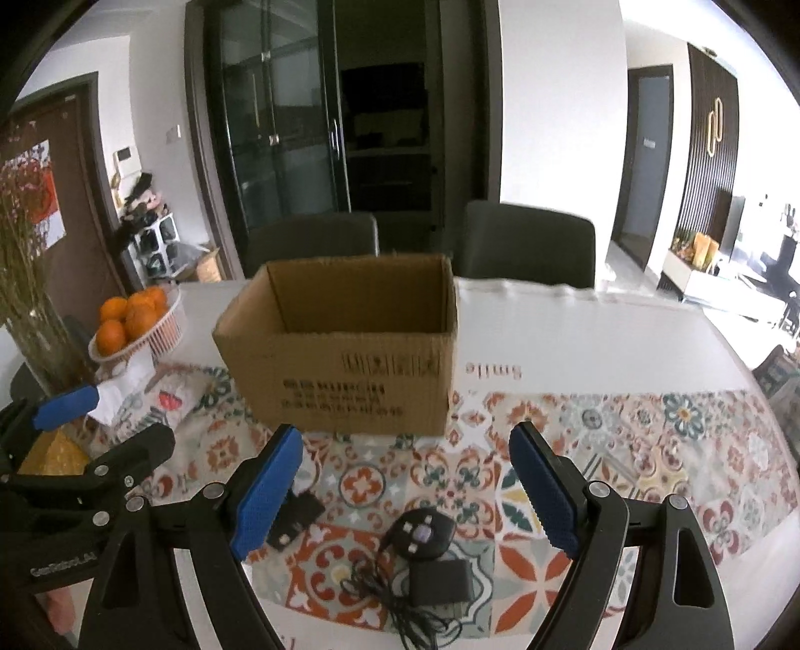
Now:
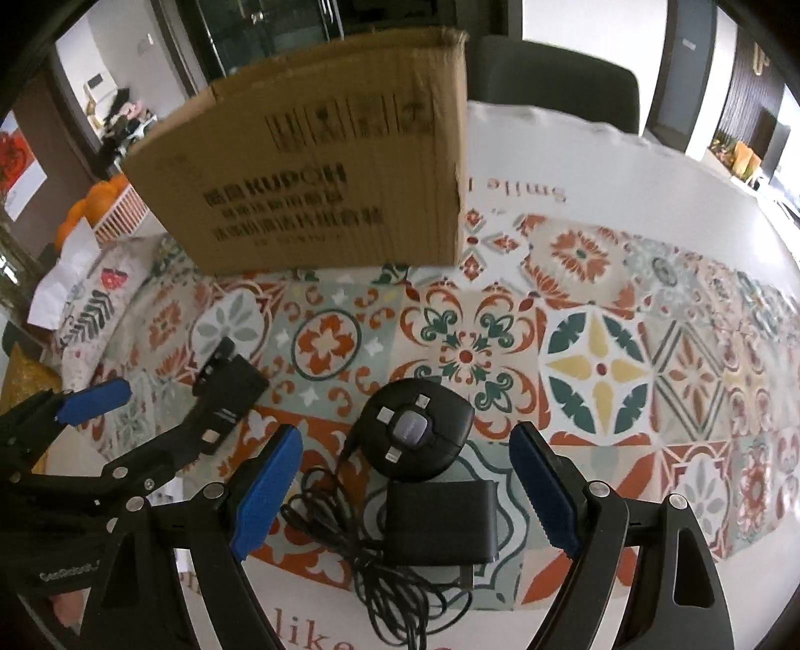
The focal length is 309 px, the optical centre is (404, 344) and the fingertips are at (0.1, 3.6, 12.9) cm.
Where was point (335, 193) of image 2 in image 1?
[375, 398]
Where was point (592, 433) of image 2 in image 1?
[530, 532]
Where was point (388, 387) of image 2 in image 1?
[406, 513]
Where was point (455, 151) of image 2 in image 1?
[448, 383]
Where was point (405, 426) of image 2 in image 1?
[419, 532]
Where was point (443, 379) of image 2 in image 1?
[438, 507]
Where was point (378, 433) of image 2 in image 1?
[403, 537]
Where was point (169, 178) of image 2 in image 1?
[258, 364]
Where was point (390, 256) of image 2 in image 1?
[402, 430]
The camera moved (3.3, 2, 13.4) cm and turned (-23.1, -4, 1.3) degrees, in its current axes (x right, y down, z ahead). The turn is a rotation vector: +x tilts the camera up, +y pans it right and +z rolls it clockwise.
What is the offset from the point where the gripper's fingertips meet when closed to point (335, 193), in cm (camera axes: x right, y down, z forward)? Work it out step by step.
Match in image 1: (375, 398)
Lens distortion: too large to triangulate
Estimated depth ≈ 16.3 cm
Right of the camera ≈ -4.0 cm
Down from the camera ≈ -8.9 cm
Offset = (right, down, depth) − fingertips = (-4.0, -8.9, 16.3) − (0.1, 3.6, 12.9) = (-4.1, -12.5, 3.4) cm
Would closing now pinch that exact spot? no
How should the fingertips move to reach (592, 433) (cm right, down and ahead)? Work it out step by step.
Match in image 1: (530, 532)
Lens distortion: large, but it has little effect on this depth
Corrected for the turn = (530, 532) rotated by (23.1, 4, -1.3) degrees = (539, 389)
Disparity in x = 539 − 592 = -53 px
Pixels from centre = 539 − 404 = 135 px
Depth = (focal length × move right − pixels from centre × move ahead) / disparity = (309 × 3.3 − 135 × 13.4) / (-53) = (1019.7 − 1809) / (-53) = -789.3 / (-53) = 14.9 cm
Right of the camera ≈ 10.9 cm
Down from the camera ≈ 5.1 cm
Offset = (right, down, depth) − fingertips = (10.9, 5.1, 14.9) − (0.1, 3.6, 12.9) = (10.8, 1.5, 2.0) cm
Would closing now pinch that exact spot? no
